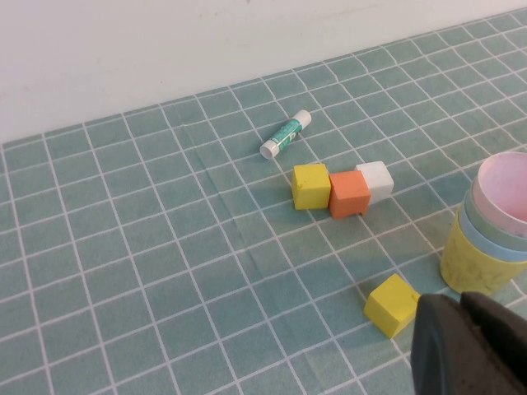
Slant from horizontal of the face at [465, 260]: 83 degrees
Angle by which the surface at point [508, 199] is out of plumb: 21 degrees
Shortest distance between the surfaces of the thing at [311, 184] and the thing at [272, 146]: 0.050 metres
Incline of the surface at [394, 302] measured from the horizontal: 1 degree
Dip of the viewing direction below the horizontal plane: 50 degrees
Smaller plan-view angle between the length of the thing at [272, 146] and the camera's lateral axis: 51 degrees
